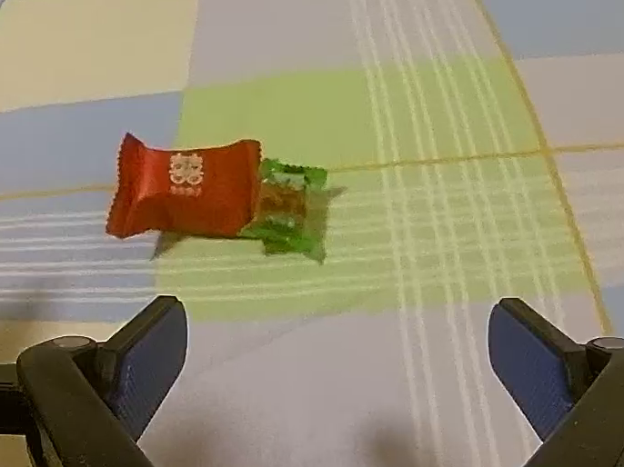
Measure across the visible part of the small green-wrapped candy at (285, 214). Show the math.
Actual size ~ 3.7 cm
Edges: (279, 252), (295, 165)
Apparent size = sqrt((295 - 279)**2 + (252 - 165)**2) = 88 px
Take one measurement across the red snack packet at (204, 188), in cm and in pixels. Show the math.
Actual size ~ 6.0 cm
Edges: (117, 185), (257, 191)
Apparent size = sqrt((257 - 117)**2 + (191 - 185)**2) = 140 px
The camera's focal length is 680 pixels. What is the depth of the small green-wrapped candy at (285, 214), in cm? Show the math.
Distance = focal length * actual size / apparent size = 680 * 3.7 / 88 = 28.6 cm
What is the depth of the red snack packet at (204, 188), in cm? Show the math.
Distance = focal length * actual size / apparent size = 680 * 6.0 / 140 = 29.1 cm
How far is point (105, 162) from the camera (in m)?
0.328
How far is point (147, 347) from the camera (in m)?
0.106
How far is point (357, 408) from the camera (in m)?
0.223
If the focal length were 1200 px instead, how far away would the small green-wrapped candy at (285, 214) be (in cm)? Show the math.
Distance = focal length * actual size / apparent size = 1200 * 3.7 / 88 = 50.5 cm
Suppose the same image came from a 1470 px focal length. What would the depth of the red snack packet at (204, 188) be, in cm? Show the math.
Distance = focal length * actual size / apparent size = 1470 * 6.0 / 140 = 63.0 cm
